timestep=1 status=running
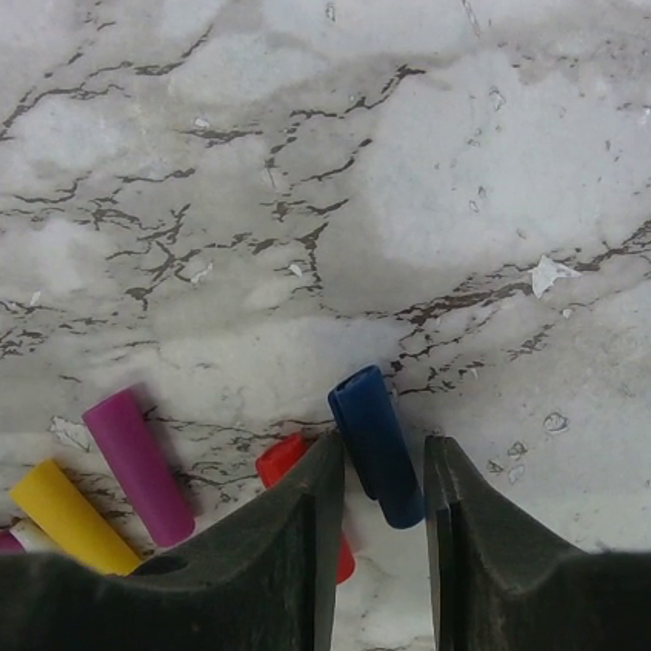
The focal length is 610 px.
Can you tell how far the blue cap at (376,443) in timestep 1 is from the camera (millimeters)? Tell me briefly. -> Maybe 143 mm.
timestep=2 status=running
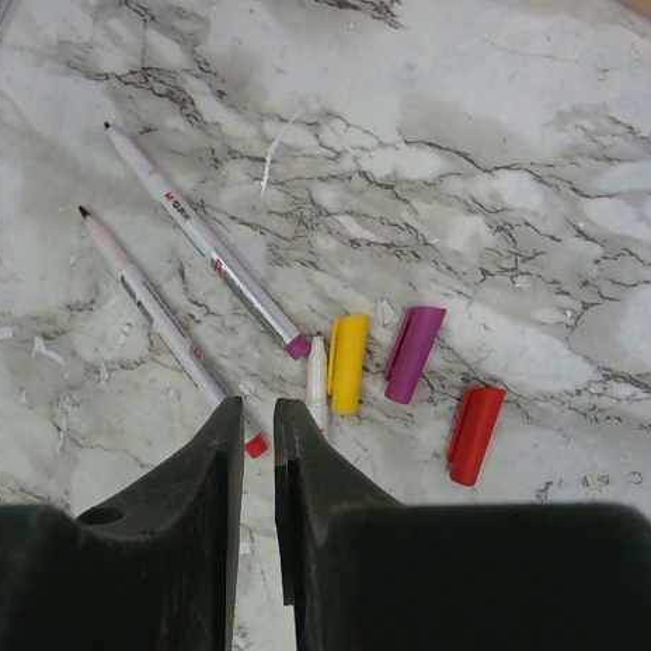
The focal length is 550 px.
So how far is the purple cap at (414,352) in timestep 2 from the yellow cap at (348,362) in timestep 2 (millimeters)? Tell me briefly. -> Estimated: 27 mm.
